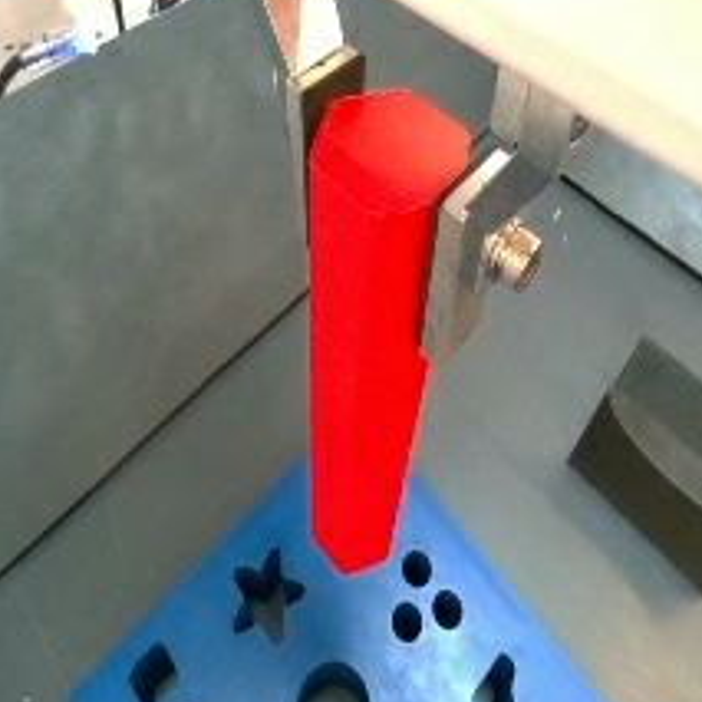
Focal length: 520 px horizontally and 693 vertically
depth of the surface at <400, 107>
I need it in cm. Tell me briefly. Looks like 14.2 cm.
Depth to the surface at <327, 624>, please. I need it in cm. Tell me briefly. 30.6 cm from the camera.
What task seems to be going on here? The gripper seems to be lining up a red peg to insert it into a matching hole in the blue board.
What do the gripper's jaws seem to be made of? The jaws seem to be made of metal.
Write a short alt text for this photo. A gripper holds a long red faceted peg above a blue board with cut-out shapes.
What's the camera depth reading for the long bright red glossy rod seen at <367, 314> (cm)? Tell me briefly. Roughly 13.6 cm from the viewpoint.
